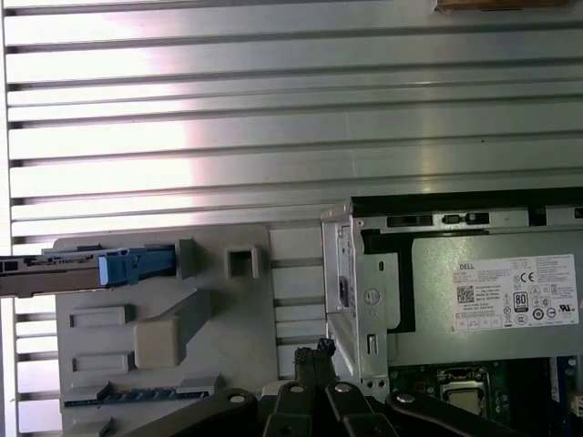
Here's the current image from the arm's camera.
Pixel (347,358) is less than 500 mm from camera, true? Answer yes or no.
Yes
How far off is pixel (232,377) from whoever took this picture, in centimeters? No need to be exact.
Approx. 36 cm
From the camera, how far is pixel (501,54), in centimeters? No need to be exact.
Approx. 38 cm
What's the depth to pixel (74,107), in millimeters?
Approx. 372 mm
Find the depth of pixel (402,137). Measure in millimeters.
Approx. 377 mm
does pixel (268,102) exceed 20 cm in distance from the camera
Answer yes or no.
Yes
